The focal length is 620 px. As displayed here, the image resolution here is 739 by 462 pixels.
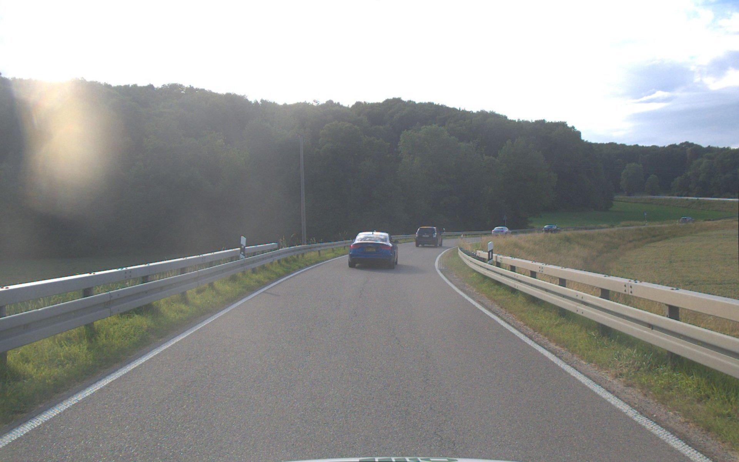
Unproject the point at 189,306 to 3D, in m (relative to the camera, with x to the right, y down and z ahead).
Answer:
(-3.63, 1.47, 12.13)

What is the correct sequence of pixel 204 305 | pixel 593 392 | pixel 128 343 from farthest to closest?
1. pixel 204 305
2. pixel 128 343
3. pixel 593 392

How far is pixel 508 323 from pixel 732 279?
176 ft

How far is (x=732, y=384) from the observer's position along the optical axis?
512 centimetres

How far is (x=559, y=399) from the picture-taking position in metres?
6.16

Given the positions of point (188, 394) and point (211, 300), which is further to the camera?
point (211, 300)

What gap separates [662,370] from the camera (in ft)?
22.8

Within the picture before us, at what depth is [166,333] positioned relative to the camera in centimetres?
933

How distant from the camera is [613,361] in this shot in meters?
7.54

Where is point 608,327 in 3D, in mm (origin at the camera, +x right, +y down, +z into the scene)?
(2897, 1193, 7740)

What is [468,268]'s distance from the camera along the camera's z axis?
78.5 ft

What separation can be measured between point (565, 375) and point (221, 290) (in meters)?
9.13

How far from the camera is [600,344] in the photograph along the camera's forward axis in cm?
838

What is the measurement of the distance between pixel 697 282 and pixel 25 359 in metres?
58.1

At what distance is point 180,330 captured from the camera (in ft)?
32.1

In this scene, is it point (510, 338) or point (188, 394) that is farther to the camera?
point (510, 338)

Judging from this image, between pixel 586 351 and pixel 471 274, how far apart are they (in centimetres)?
1323

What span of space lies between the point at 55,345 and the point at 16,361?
71 cm

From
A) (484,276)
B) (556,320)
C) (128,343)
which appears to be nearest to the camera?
(128,343)

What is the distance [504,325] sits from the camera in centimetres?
1078

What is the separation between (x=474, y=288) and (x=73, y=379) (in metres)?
12.3

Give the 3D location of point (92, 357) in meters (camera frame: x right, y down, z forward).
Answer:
(-3.44, 1.51, 7.56)

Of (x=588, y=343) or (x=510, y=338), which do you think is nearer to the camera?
(x=588, y=343)
